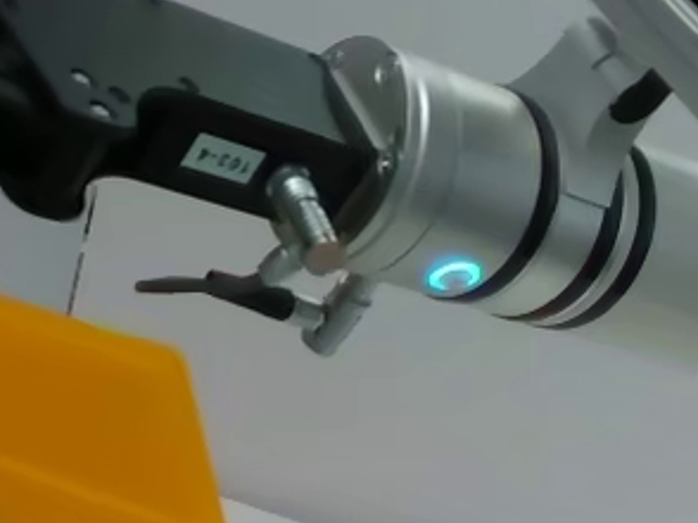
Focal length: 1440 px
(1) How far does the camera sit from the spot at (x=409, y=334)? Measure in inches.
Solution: 33.1 in.
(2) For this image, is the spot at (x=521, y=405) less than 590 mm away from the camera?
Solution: No.
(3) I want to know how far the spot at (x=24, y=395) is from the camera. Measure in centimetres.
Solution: 56.7 cm.
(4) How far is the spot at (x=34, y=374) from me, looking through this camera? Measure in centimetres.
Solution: 56.6 cm.
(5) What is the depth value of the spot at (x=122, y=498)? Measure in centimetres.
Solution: 55.3 cm.
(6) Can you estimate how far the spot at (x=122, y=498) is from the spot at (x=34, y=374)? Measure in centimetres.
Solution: 6.0 cm.
